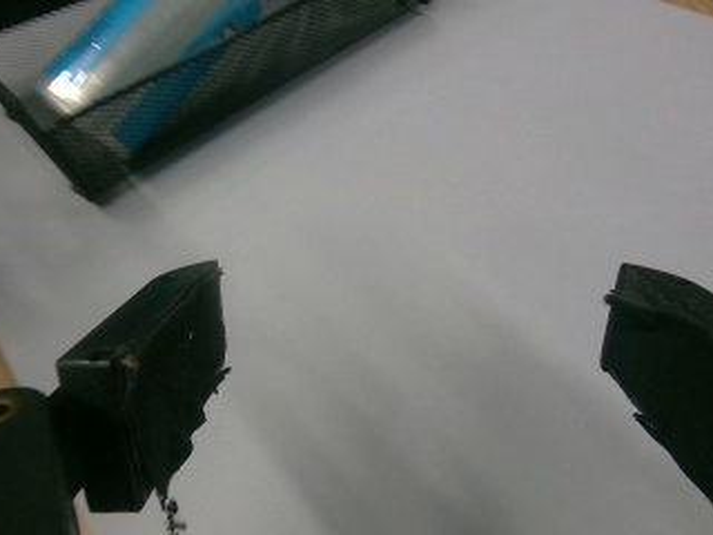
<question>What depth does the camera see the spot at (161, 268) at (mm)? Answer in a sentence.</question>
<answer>The spot at (161, 268) is at a depth of 267mm.</answer>
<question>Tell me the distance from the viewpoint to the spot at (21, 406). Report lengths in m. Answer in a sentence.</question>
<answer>From the viewpoint of this photo, the spot at (21, 406) is 0.061m away.</answer>
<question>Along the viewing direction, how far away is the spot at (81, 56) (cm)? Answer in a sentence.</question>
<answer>The z-distance from the camera to the spot at (81, 56) is 31.6cm.</answer>
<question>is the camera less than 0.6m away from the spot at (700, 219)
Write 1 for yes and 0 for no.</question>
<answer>1</answer>
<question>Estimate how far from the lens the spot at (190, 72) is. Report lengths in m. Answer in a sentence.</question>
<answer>The camera is separated from the spot at (190, 72) by 0.287m.</answer>
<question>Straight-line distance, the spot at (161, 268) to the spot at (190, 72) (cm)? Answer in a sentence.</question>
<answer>The distance of the spot at (161, 268) from the spot at (190, 72) is about 11.8cm.</answer>
